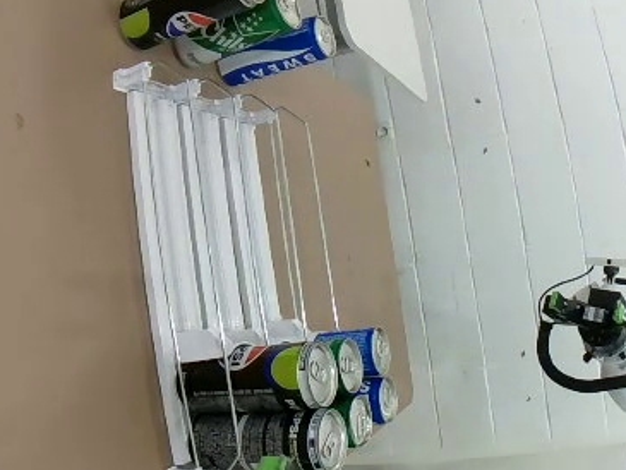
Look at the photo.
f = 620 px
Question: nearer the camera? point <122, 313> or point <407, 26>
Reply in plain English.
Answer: In the depth comparison of point <122, 313> and point <407, 26>, the closer one is point <122, 313>.

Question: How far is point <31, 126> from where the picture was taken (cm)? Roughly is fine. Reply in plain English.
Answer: In this image, the depth of point <31, 126> is roughly 44cm.

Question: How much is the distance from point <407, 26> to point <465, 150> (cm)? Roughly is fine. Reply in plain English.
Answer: The estimated distance from point <465, 150> to point <407, 26> is 54cm.

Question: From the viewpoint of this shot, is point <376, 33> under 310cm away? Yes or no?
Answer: Yes.

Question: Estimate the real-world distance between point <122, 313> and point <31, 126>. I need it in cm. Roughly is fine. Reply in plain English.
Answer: The distance separating point <122, 313> and point <31, 126> is roughly 17cm.

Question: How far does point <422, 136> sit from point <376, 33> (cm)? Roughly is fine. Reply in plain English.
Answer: The vector from point <376, 33> to point <422, 136> has a length of 77cm.

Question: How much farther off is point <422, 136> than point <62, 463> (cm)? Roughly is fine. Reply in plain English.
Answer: The extra depth of point <422, 136> over point <62, 463> is 165cm.

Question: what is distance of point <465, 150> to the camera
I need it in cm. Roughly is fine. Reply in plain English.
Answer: Point <465, 150> has a depth from the camera of 199cm.

